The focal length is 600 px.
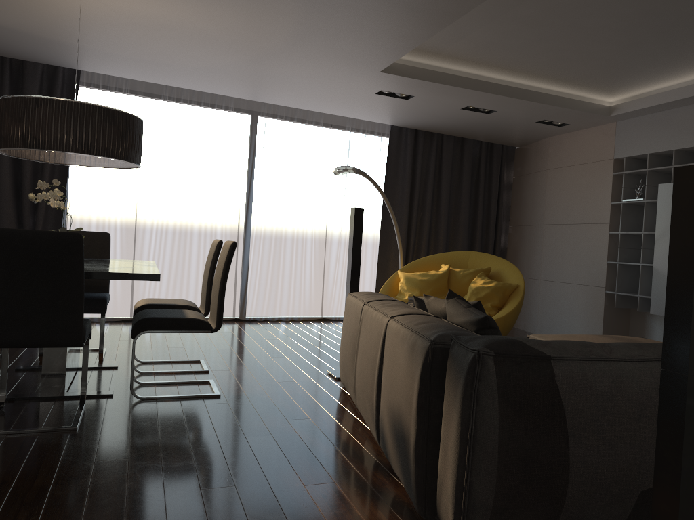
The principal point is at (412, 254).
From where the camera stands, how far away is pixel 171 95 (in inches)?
259

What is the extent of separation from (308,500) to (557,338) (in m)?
2.53

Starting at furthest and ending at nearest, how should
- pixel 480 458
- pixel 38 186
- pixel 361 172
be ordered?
pixel 361 172 → pixel 38 186 → pixel 480 458

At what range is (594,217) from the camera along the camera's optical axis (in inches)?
263

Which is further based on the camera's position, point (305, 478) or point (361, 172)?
point (361, 172)

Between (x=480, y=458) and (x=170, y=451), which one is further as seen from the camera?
(x=170, y=451)

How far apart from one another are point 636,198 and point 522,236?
210 cm

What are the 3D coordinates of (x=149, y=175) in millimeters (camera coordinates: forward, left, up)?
(6518, 2876, 858)

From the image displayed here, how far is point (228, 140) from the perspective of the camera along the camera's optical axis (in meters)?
6.90

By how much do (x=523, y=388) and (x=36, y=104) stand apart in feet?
10.4

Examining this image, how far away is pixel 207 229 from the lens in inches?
269

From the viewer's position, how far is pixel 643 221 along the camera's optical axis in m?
6.02

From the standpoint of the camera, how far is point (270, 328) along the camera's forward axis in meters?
6.68

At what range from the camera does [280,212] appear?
723 cm

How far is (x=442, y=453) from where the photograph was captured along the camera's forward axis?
2.03 meters

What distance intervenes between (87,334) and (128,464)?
84 cm

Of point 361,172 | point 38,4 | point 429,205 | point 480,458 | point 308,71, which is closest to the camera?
point 480,458

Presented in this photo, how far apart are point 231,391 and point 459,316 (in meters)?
1.90

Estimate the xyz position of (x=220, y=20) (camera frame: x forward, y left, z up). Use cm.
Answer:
(418, 134, 164)

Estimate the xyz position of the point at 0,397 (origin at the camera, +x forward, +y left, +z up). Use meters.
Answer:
(3.18, 2.20, -0.77)

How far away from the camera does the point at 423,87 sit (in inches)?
219

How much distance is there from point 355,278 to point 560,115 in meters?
3.20

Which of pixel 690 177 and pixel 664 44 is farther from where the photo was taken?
pixel 664 44
